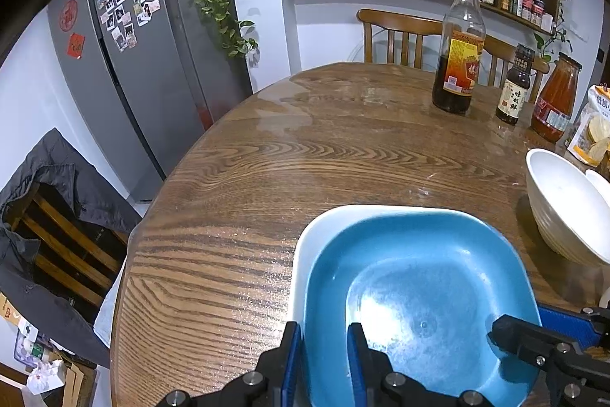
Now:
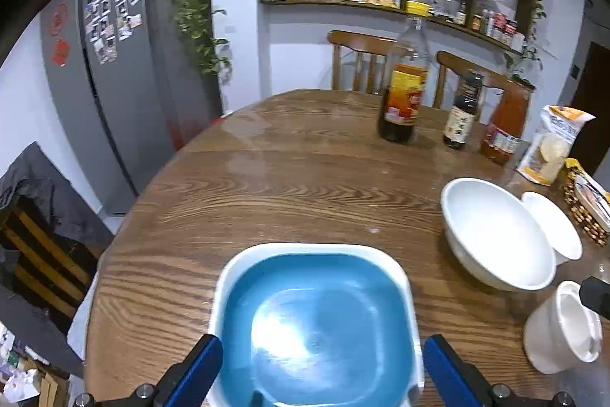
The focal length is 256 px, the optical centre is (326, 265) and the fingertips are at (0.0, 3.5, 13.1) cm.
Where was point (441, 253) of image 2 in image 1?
[521, 225]
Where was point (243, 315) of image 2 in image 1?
[331, 292]
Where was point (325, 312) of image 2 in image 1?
[432, 287]
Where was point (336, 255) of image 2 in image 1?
[436, 218]
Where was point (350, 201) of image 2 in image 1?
[421, 166]
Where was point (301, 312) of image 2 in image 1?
[403, 287]
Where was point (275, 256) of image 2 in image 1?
[367, 219]
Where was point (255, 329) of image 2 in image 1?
[348, 309]
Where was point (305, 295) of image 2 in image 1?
[405, 266]
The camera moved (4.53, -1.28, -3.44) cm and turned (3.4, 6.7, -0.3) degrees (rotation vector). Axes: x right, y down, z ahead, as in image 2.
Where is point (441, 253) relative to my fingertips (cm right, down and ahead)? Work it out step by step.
Match in image 1: (521, 225)
Lens distortion: too large to triangulate
Depth by eye: about 25.0 cm
Right of the camera: about 12.2 cm
Down from the camera: about -1.2 cm
From the fingertips = (right, down, depth) - fingertips = (12.2, -1.2, 25.0) - (0.0, 3.5, 13.1) = (12.2, -4.7, 11.9) cm
Between the fingers? no
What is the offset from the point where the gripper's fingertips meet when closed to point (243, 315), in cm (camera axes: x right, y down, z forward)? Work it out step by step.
Match in image 1: (331, 292)
Lens distortion: small
Without the rotation = (331, 292) rotated by (-3.4, -6.7, 0.3) degrees = (301, 308)
Shift in x = 301 - 243 = 58 px
Pixels from centre = 301 - 326 = -25 px
Depth = (focal length * move right - pixels from centre * move ahead) / shift = (256 * 4.53 - (-25) * (-3.44)) / 58 = (1159.68 - 86) / 58 = 1073.68 / 58 = 18.5 cm
Right of the camera: about -6.3 cm
Down from the camera: about 3.8 cm
From the fingertips = (right, down, depth) - fingertips = (-6.3, 3.8, 18.5) - (0.0, 3.5, 13.1) = (-6.3, 0.3, 5.4) cm
Between the fingers? no
